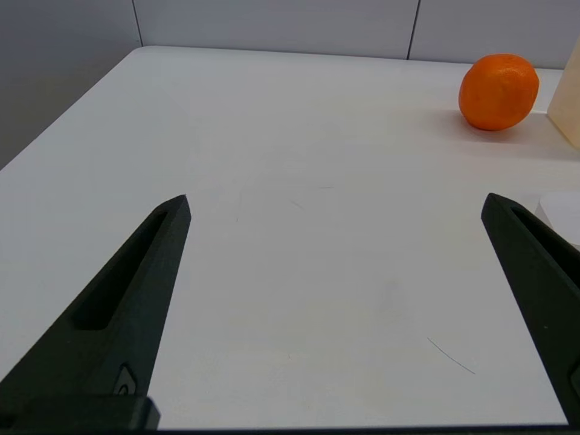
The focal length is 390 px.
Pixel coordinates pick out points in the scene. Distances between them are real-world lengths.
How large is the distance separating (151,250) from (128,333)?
2.3cm

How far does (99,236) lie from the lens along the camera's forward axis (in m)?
0.28

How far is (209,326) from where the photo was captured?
227 mm

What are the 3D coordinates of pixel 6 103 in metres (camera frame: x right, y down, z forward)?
(-0.462, -0.186, 0.661)

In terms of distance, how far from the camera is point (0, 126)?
69.0 cm

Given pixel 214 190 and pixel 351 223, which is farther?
pixel 214 190

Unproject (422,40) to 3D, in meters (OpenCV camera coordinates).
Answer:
(0.198, -0.264, 0.572)

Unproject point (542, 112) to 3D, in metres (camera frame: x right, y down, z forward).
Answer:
(0.311, -0.130, 0.461)

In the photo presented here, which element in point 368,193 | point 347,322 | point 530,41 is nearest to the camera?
point 347,322

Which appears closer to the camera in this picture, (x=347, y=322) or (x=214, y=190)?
(x=347, y=322)

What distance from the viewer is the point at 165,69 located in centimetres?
53.0

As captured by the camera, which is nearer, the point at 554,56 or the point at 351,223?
the point at 351,223

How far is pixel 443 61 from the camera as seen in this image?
0.58 meters

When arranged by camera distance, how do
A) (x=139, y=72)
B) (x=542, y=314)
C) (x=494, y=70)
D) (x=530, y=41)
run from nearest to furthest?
(x=542, y=314), (x=494, y=70), (x=139, y=72), (x=530, y=41)

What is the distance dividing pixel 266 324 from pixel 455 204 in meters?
0.19

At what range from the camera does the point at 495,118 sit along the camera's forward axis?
15.37 inches

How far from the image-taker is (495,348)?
21.5 cm

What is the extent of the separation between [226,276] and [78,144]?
0.750 feet

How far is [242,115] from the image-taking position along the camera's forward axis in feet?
1.42

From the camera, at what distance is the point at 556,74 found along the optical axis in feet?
1.85

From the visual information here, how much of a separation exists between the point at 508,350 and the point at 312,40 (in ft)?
1.67

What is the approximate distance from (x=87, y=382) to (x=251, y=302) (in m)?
0.18

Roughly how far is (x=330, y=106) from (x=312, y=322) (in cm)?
29.7
